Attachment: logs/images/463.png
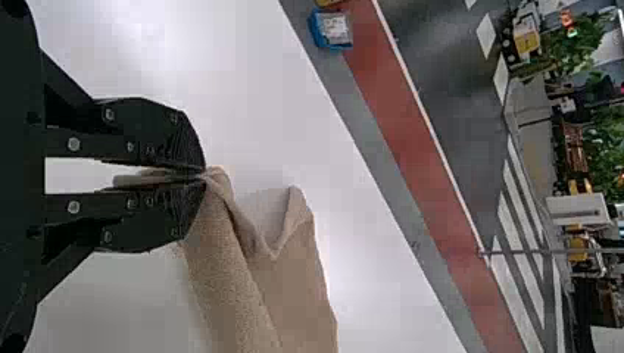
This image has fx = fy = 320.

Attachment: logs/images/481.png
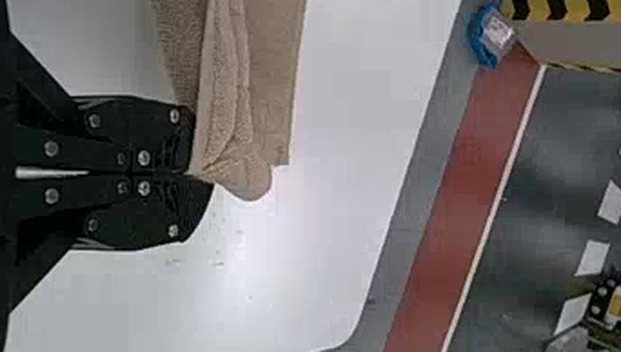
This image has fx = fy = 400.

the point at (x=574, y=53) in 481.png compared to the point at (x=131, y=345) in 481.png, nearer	point at (x=131, y=345) in 481.png
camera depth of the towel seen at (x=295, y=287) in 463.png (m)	0.39
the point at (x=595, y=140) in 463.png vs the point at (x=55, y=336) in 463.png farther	point at (x=595, y=140) in 463.png
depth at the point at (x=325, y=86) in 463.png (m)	1.93
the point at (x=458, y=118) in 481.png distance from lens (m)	2.16
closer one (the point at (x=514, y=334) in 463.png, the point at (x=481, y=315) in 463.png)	point at (x=481, y=315) in 463.png
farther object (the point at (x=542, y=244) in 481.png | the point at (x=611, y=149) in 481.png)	point at (x=611, y=149) in 481.png
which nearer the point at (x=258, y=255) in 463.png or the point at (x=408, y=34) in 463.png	point at (x=258, y=255) in 463.png
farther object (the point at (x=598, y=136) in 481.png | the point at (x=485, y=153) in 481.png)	point at (x=598, y=136) in 481.png
